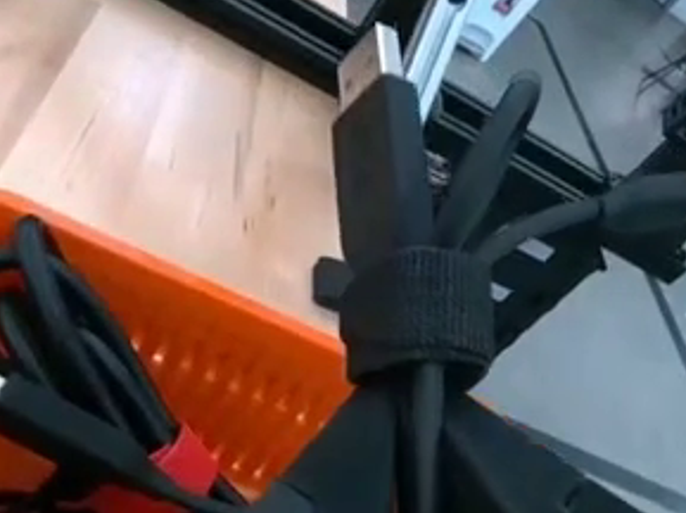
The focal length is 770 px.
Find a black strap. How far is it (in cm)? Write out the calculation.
Location: (407, 307)
Opposite edges: (341, 318), (492, 306)
Size in the image = √((492 - 341)² + (318 - 306)²) = 151 px
True size ≈ 2.1 cm
Distance from the camera = focal length × true size / size in the image = 770 × 2.1 / 151 = 10.7 cm
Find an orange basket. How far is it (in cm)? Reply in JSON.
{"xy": [210, 340], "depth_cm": 19.5}
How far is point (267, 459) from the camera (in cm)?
21.8
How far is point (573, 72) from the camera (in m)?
3.71
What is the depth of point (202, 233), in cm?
32.2
